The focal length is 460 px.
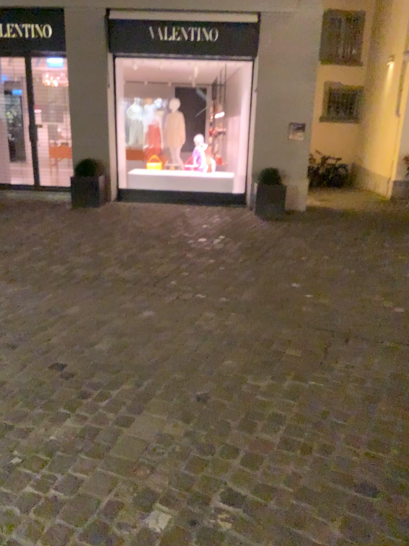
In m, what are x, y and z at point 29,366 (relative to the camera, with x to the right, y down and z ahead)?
(-1.01, 0.58, 2.66)

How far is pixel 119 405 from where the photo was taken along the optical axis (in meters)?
2.31

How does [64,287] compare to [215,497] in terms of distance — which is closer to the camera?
[215,497]

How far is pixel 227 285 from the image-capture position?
13.8 ft

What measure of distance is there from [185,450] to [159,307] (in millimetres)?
1741

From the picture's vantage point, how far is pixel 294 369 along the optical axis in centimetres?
274

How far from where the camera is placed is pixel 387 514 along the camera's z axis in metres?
1.70

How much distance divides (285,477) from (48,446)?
3.37 feet

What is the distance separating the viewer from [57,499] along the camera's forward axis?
5.68 ft

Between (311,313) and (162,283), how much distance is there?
4.57ft

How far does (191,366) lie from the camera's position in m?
2.72

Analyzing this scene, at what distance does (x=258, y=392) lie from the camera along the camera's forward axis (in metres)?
2.46

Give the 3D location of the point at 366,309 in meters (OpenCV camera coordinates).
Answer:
(1.33, 0.34, 3.72)

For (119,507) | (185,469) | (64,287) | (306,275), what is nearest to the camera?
(119,507)

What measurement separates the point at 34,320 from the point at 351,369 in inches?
87.0

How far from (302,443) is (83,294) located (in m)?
2.40

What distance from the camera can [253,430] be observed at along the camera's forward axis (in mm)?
2137

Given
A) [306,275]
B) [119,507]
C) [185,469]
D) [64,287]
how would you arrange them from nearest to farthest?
[119,507], [185,469], [64,287], [306,275]

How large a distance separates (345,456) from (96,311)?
2152 millimetres

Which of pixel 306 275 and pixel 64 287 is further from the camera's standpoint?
pixel 306 275

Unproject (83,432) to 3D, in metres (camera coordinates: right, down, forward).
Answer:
(-0.55, 0.76, 2.10)

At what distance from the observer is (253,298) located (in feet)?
12.8
